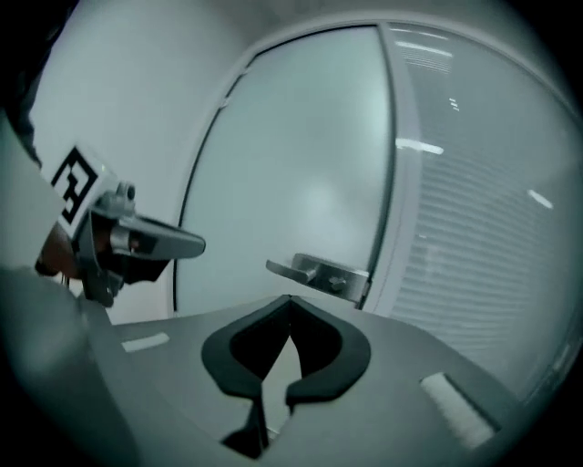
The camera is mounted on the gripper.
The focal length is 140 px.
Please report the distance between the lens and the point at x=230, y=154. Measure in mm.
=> Approximately 483 mm.
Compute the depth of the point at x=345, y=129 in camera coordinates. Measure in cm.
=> Approximately 29.3 cm.
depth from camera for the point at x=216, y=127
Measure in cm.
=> Approximately 57.5 cm.
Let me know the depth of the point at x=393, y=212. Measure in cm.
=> Approximately 22.5 cm.
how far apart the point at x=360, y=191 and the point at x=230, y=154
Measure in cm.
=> Approximately 49.4 cm.
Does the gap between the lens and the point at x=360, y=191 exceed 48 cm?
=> No.
